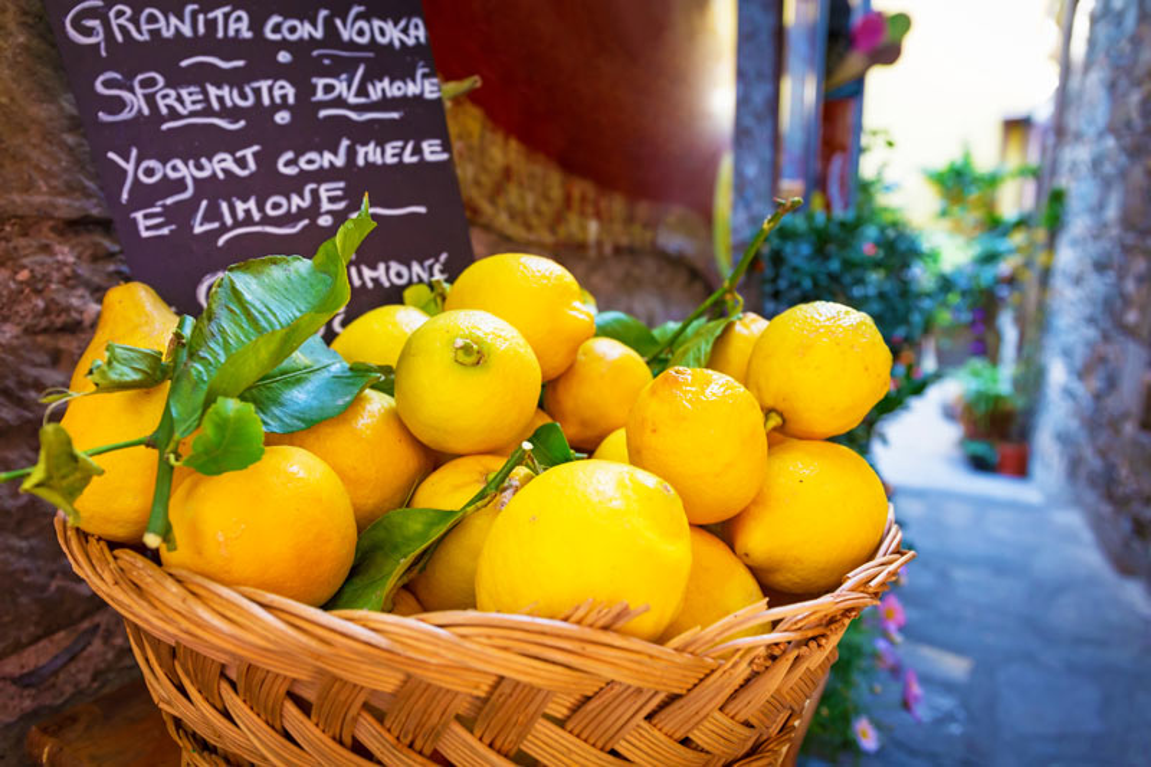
Input: How far is the green leaf located at (262,320) from me, looking through this camera?
a) 24.7 centimetres b) 43.4 centimetres c) 14.1 centimetres
Output: b
Input: Would the wicker basket be more than 20 centimetres from the camera in this shot?
a) Yes b) No
Output: a
Input: Find the depth of the leaf stem located at (164,451).
a) 70.2 centimetres b) 38.2 centimetres
Output: b
Input: Please identify which of the spot at pixel (651,563) and the spot at pixel (32,163) is nearest the camera.
a) the spot at pixel (651,563) b) the spot at pixel (32,163)
Output: a
Input: Which of the spot at pixel (95,245) or the spot at pixel (848,527) is the shorter distance from the camera?
a) the spot at pixel (95,245) b) the spot at pixel (848,527)
Output: b
